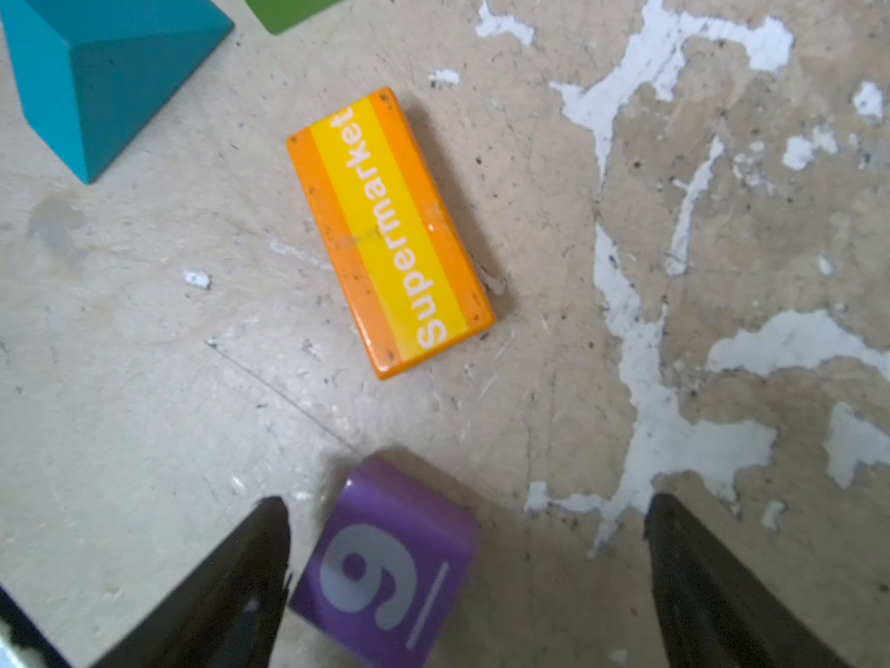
Input: What distance is the printed orange block at (x=410, y=284) from the robot's fingertips (millimetres)? A rough figure will do.
Output: Roughly 48 millimeters.
Input: in gripper frame, up/down to the purple cube at (x=384, y=573) (millimetres)? A rough figure will do.
Output: Down by 5 millimeters.
Input: In order to align with the purple cube at (x=384, y=573), should the arm translate left or right?
Output: Left.
